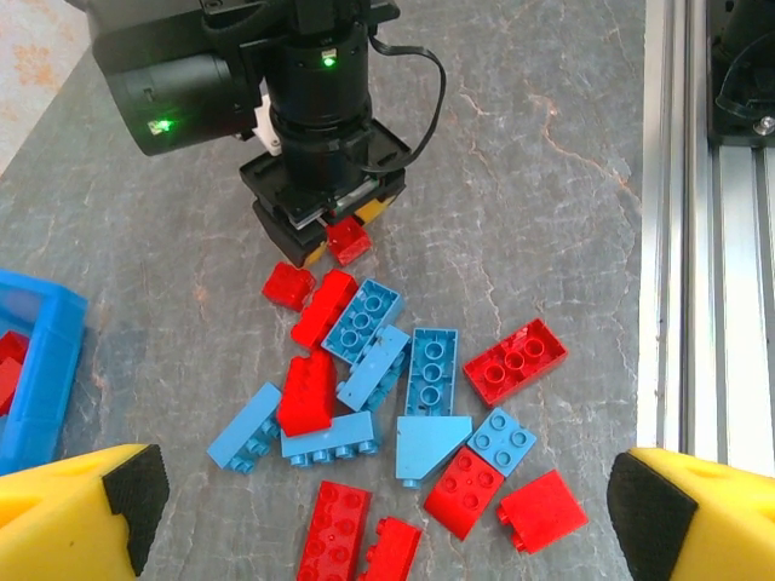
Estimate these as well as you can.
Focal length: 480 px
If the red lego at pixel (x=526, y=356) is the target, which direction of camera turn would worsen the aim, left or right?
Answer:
Left
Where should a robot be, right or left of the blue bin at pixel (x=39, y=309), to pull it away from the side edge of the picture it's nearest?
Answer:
Right
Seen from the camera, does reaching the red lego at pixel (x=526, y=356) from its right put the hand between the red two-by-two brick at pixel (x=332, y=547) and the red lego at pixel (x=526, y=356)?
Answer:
No
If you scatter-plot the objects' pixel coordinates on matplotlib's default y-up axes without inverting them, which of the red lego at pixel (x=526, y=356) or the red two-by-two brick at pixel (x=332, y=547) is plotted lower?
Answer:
The red lego
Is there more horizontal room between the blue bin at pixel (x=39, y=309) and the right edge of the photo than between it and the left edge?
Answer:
Yes
